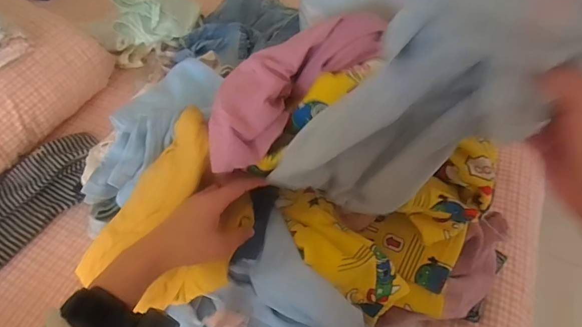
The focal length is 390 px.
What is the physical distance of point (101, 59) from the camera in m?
0.795

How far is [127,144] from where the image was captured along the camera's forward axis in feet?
1.566

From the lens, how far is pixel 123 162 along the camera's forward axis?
0.470 meters

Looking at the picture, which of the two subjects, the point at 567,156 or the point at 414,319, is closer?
the point at 567,156

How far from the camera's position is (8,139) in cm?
66.9

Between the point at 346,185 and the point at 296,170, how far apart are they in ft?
0.200

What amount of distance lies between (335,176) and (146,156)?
0.241 metres

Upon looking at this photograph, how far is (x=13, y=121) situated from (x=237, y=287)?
505 mm

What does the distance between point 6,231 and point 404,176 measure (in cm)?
63.1

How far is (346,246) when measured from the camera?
425 mm

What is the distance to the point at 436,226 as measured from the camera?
0.449m

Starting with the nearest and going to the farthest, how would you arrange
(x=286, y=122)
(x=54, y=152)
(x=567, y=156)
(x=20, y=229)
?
1. (x=567, y=156)
2. (x=286, y=122)
3. (x=20, y=229)
4. (x=54, y=152)

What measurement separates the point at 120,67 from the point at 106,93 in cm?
7.8

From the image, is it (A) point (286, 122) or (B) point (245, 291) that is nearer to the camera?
(A) point (286, 122)

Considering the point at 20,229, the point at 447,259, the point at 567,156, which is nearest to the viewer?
the point at 567,156

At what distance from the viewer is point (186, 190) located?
0.438 meters

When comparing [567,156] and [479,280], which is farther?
[479,280]

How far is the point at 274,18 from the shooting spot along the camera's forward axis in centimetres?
88.6

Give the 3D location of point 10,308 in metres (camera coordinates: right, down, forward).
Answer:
(-0.401, 0.208, 0.553)

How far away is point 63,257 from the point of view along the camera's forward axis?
1.984 ft

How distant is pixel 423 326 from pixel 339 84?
35.6cm

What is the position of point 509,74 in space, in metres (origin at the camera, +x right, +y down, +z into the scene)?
(0.138, -0.056, 0.249)

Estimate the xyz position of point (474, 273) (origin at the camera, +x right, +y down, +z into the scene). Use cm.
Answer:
(23.3, 13.9, 49.8)
